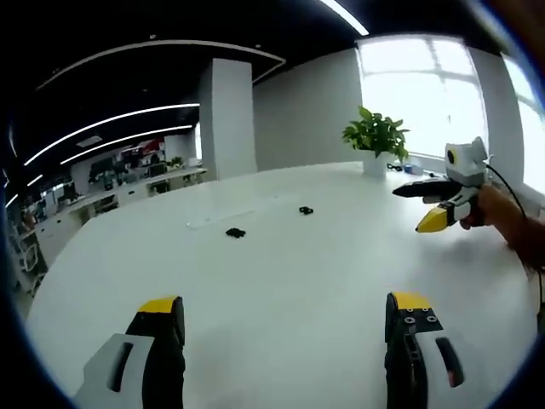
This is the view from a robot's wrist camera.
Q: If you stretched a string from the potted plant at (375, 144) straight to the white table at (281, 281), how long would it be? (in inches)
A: 30.8 inches
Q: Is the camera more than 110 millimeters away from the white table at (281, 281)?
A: yes
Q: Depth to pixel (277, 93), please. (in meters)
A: 2.796 meters
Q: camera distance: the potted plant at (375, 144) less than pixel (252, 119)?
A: yes
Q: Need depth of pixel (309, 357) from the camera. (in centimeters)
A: 9.9 centimeters
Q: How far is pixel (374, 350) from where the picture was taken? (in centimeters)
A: 9.2 centimeters
